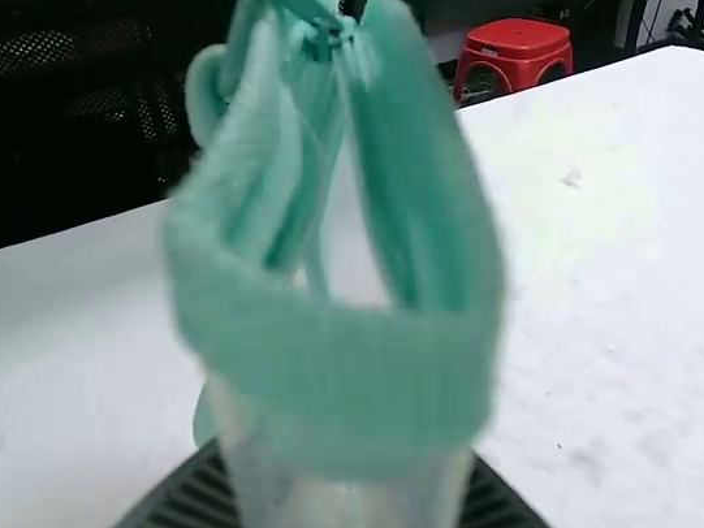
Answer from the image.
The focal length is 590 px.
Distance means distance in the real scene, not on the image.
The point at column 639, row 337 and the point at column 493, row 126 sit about 26.8 cm from each other.
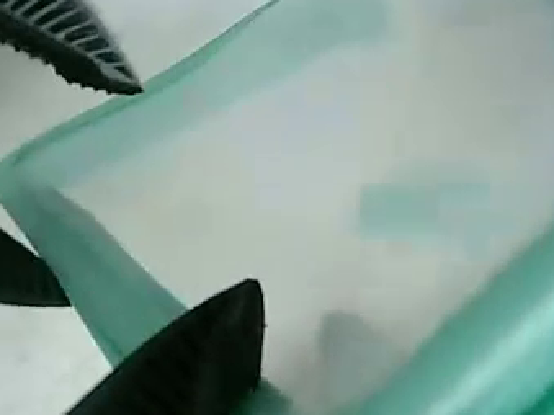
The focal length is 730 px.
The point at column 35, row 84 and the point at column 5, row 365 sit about 12.3 cm from each other.
